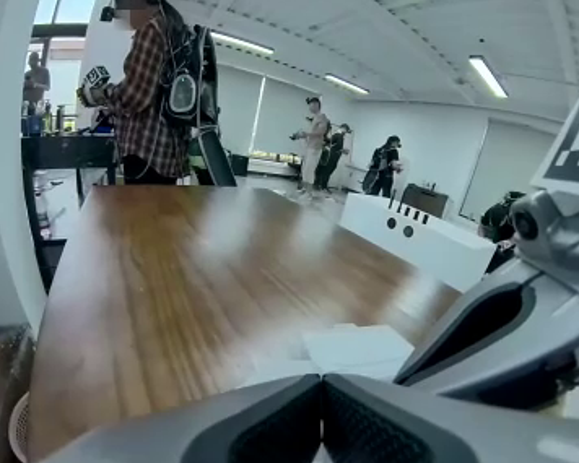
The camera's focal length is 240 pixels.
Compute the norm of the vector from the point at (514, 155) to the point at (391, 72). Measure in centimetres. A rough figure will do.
273 cm

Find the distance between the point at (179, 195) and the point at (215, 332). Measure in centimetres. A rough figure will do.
53 cm

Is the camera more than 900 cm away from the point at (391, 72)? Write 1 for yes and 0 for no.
0

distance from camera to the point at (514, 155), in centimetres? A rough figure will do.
326 cm

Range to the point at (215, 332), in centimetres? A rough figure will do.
23 cm

